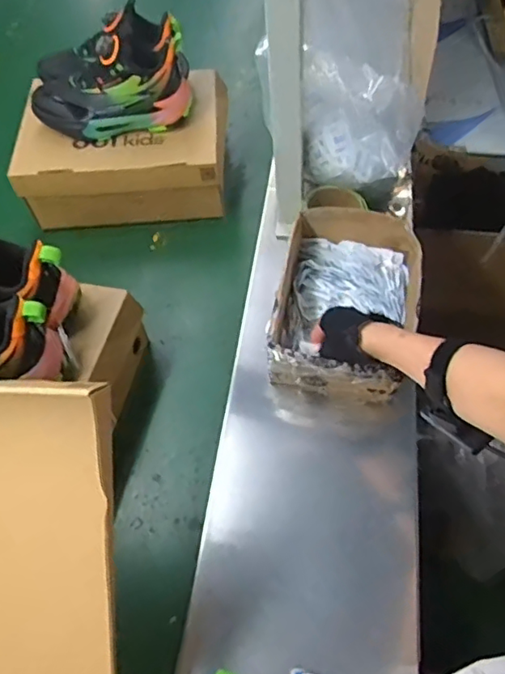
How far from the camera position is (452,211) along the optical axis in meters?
1.027

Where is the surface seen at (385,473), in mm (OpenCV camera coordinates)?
(182, 187, 751)

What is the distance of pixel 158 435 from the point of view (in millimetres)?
726

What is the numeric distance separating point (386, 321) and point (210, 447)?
274 mm

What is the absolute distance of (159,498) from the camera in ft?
2.234

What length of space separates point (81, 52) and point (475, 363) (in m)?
0.773

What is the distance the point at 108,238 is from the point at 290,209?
0.304 m

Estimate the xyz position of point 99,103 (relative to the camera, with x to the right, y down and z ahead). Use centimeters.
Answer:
(-21.8, -33.4, 82.7)

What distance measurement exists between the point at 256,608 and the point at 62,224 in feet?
2.115

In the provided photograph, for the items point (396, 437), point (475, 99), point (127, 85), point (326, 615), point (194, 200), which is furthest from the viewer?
point (475, 99)

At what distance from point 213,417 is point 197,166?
1.226ft

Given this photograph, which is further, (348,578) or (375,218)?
(375,218)

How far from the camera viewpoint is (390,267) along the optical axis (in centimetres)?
75.0

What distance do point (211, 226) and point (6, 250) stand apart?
36.4 cm

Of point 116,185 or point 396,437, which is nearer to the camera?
point 396,437

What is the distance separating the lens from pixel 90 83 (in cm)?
83.1

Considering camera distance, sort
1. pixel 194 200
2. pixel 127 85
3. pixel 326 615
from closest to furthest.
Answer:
pixel 326 615, pixel 127 85, pixel 194 200

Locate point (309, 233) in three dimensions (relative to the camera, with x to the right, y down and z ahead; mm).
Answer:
(81, -145, 783)

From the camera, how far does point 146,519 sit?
670 mm

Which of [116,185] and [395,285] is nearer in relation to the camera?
[395,285]

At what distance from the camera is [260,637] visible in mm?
568

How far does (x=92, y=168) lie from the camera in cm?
83.7

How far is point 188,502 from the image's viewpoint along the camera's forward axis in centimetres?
67.3
